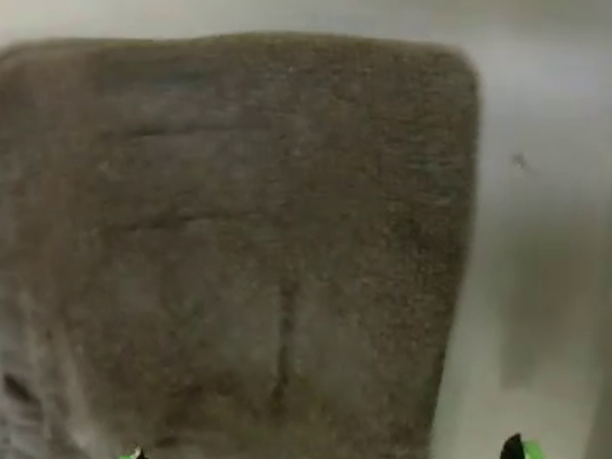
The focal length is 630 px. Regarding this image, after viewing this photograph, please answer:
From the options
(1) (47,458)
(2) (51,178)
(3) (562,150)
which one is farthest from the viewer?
(1) (47,458)

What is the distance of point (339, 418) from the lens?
6.62 inches

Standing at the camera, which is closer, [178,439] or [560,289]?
[560,289]

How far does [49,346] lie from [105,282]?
1.34 inches

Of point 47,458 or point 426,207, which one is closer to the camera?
point 426,207

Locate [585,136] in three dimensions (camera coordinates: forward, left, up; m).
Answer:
(0.141, -0.067, 0.023)

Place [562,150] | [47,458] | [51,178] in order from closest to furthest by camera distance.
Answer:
[562,150] < [51,178] < [47,458]

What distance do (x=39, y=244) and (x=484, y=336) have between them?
0.13m

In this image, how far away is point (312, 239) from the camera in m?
0.16

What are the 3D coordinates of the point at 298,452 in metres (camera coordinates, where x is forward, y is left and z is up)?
(0.177, 0.001, -0.064)

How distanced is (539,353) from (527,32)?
0.08m

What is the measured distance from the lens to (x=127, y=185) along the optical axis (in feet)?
0.55

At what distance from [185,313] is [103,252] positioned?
0.03m

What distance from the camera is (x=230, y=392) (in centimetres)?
17.6

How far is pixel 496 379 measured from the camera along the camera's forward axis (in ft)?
0.53

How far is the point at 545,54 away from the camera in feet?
0.46

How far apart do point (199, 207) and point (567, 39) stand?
0.10 meters

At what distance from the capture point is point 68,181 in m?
0.17

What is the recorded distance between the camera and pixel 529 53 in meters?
0.14

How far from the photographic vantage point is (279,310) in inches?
6.51

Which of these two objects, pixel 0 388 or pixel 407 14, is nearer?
pixel 407 14

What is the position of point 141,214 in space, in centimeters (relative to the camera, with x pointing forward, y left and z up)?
(16.8, 4.4, 0.4)

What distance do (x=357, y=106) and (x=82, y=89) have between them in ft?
0.24
